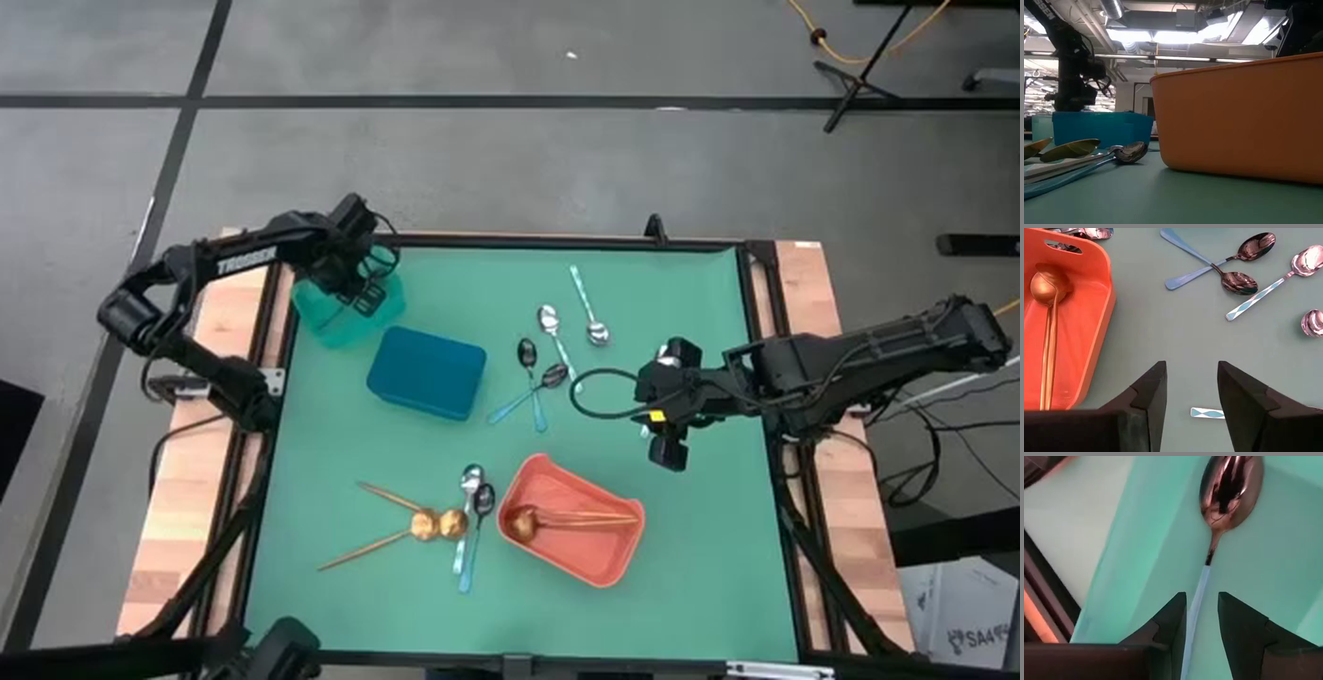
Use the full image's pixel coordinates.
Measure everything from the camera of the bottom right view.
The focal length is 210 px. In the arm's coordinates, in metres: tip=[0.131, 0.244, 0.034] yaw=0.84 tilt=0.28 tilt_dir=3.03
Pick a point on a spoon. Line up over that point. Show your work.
Spoon: pixel (1230, 482)
Going straight down, the gripper lands at: (1206, 581)
Gap right in the picture: about 0.015 m
Gap up in the picture: about 0.066 m
Picture right, in the arm's axes = (cos(yaw), sin(yaw)) = (cos(0.84), sin(0.84)) = (0.667, 0.745)
Picture up, in the arm's axes = (-sin(yaw), cos(yaw)) = (-0.745, 0.667)
Move = gap right * picture right + gap up * picture up = 0.015 * (0.667, 0.745) + 0.066 * (-0.745, 0.667) = (-0.039, 0.055) m
New position = tip + move = (0.131, 0.244) + (-0.039, 0.055) = (0.092, 0.299) m
Distance to move = sqrt((-0.039)^2 + 0.055^2) = 0.067 m
Lined up before moving (within 0.02 m)? 0.067 >= 0.02, so no
